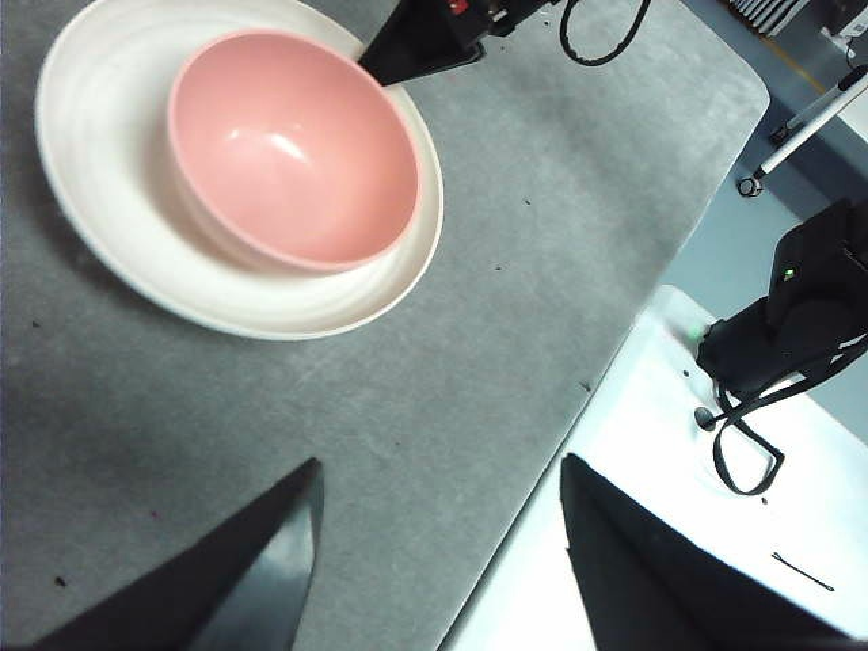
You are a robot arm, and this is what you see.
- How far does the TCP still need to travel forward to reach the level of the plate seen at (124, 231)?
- roughly 20.7 cm
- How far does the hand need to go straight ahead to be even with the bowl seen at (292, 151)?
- roughly 30.1 cm
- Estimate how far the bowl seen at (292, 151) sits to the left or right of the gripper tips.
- left: 9.8 cm
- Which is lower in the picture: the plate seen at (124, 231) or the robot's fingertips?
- the robot's fingertips
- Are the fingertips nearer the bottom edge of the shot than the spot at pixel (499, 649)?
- no
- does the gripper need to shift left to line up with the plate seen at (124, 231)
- yes
